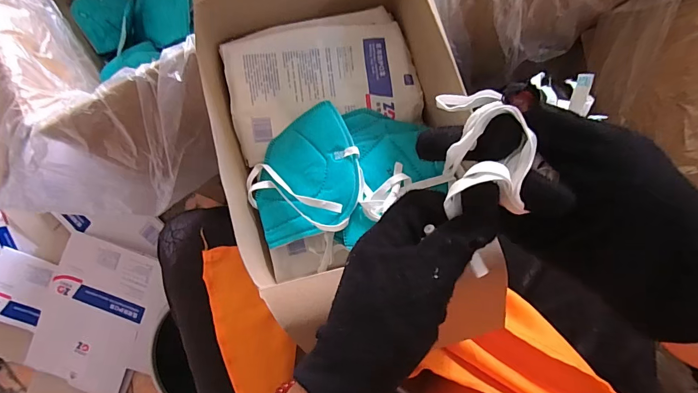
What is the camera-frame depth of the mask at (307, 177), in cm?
34.8
